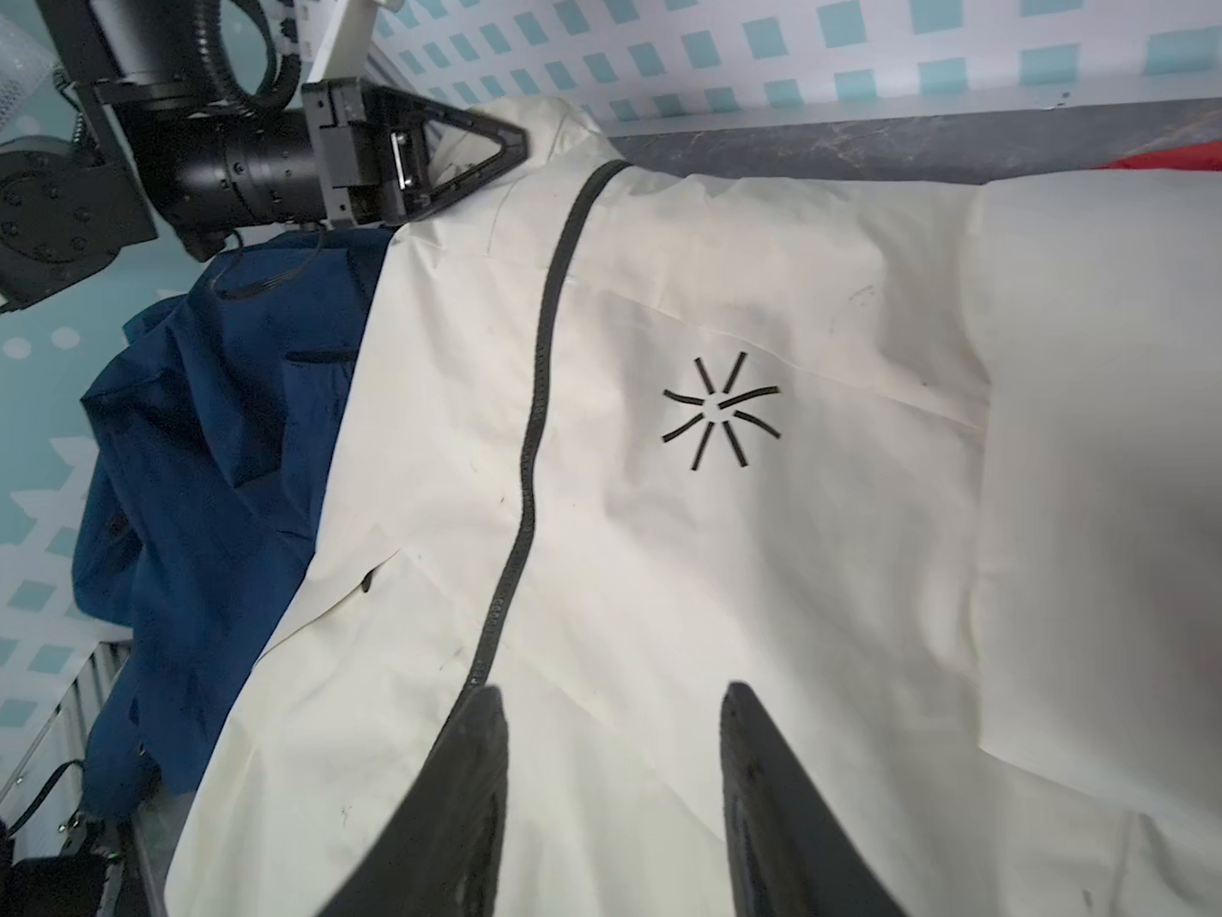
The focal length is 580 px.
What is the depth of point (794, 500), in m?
0.217
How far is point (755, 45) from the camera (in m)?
0.460
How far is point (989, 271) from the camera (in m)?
0.232
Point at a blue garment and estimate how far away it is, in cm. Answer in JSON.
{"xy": [213, 406], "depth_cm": 46.8}
